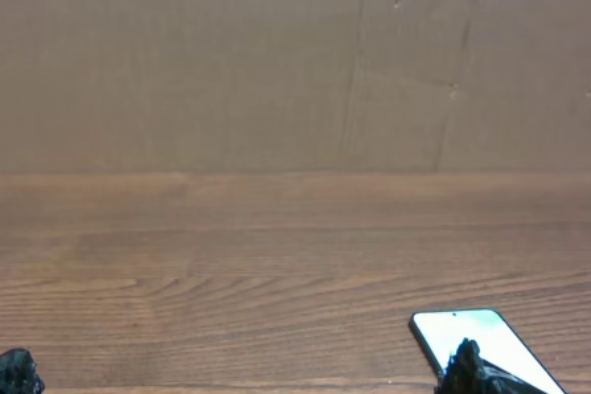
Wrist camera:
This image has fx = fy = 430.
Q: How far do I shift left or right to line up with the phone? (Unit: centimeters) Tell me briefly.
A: 15.2cm to the right, approximately.
